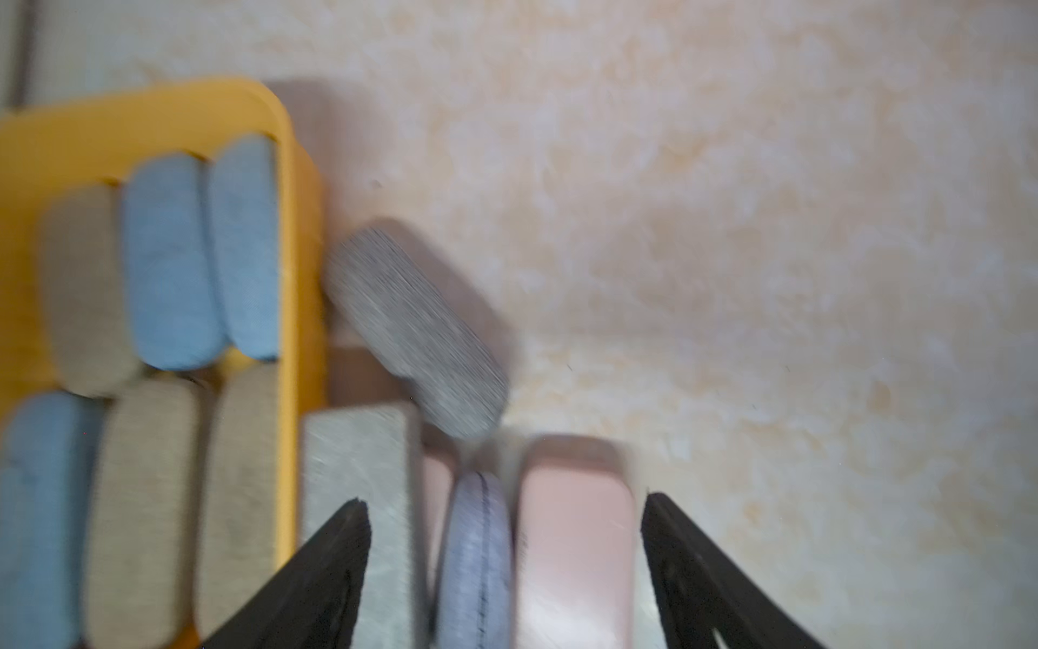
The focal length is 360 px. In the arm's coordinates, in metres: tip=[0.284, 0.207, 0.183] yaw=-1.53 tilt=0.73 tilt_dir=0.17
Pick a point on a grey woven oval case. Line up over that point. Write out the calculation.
Grey woven oval case: pixel (473, 609)
Where the gripper would land: (537, 462)
Error right in the picture ≈ -0.032 m
Error up in the picture ≈ -0.064 m
Picture right, in the arm's axes = (cos(yaw), sin(yaw)) = (cos(-1.53), sin(-1.53)) = (0.041, -0.999)
Picture up, in the arm's axes = (-sin(yaw), cos(yaw)) = (0.999, 0.041)
Move = error right × picture right + error up × picture up = -0.032 × (0.041, -0.999) + (-0.064) × (0.999, 0.041) = (-0.065, 0.029) m
New position = tip + move = (0.284, 0.207) + (-0.065, 0.029) = (0.219, 0.236) m
Distance to move = √((-0.065)² + 0.029²) = 0.071 m
Lined up before moving (within 0.02 m)? 0.071 ≥ 0.02, so no
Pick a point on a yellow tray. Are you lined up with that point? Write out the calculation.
Yellow tray: pixel (77, 143)
Where the gripper would land: (537, 462)
Error right in the picture ≈ -0.333 m
Error up in the picture ≈ 0.207 m
Picture right, in the arm's axes = (cos(yaw), sin(yaw)) = (cos(-1.53), sin(-1.53)) = (0.041, -0.999)
Picture up, in the arm's axes = (-sin(yaw), cos(yaw)) = (0.999, 0.041)
Move = error right × picture right + error up × picture up = -0.333 × (0.041, -0.999) + 0.207 × (0.999, 0.041) = (0.193, 0.341) m
New position = tip + move = (0.284, 0.207) + (0.193, 0.341) = (0.477, 0.548) m
Distance to move = √(0.193² + 0.341²) = 0.392 m
Lined up (within 0.02 m)? 0.392 ≥ 0.02, so no
